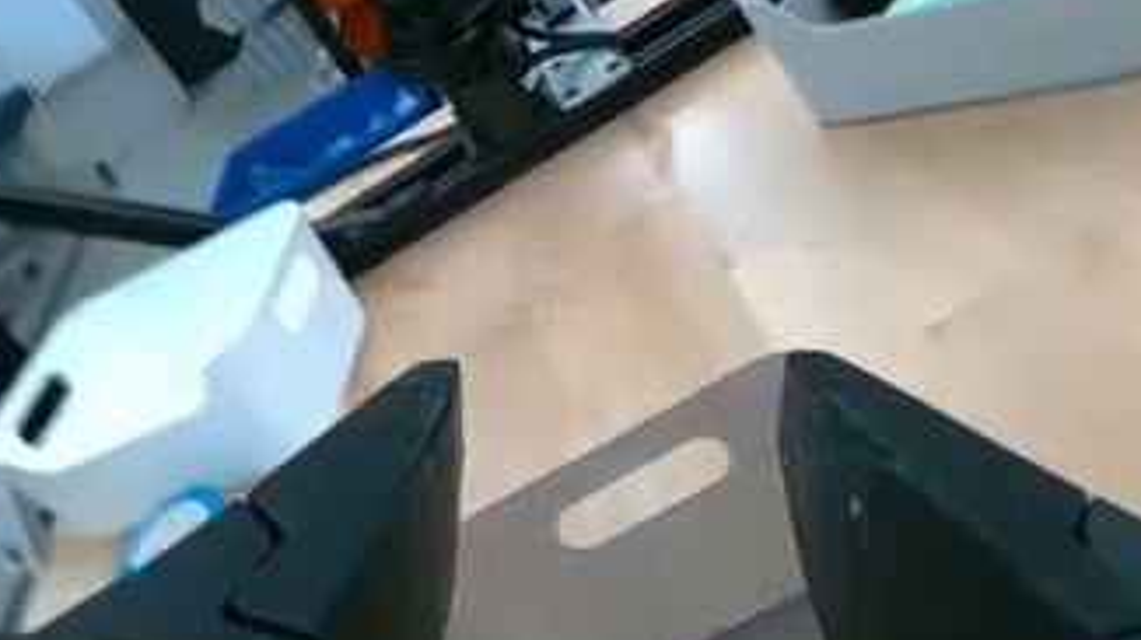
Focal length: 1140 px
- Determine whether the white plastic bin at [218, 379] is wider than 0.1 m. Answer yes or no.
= Yes.
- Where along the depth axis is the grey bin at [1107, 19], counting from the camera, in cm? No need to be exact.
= 45
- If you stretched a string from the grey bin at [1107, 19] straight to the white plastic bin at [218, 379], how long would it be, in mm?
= 427
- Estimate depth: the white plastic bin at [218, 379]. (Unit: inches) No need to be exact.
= 22
